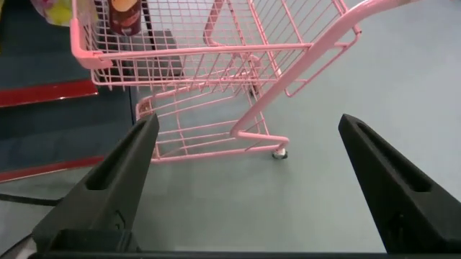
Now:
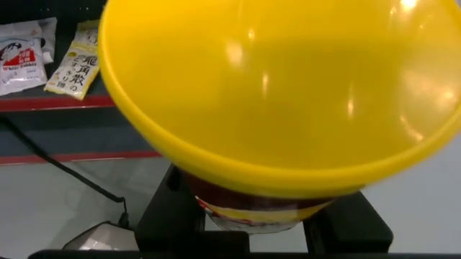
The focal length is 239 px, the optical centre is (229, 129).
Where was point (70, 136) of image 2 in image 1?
out of view
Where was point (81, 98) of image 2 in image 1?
out of view
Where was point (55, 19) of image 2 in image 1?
out of view
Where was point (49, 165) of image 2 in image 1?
out of view
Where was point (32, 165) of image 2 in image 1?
out of view
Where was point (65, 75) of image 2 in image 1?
out of view
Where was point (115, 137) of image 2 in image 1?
[37, 147]
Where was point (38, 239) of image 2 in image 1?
out of view
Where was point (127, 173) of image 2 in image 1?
[61, 188]
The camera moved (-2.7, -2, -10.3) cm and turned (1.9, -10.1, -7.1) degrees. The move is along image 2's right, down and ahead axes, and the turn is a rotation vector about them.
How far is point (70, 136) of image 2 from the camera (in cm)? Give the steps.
Same point in image 1: out of view, so can't triangulate
Estimated depth: about 109.2 cm
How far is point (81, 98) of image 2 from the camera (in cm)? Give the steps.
Same point in image 1: out of view, so can't triangulate
Estimated depth: about 69.9 cm
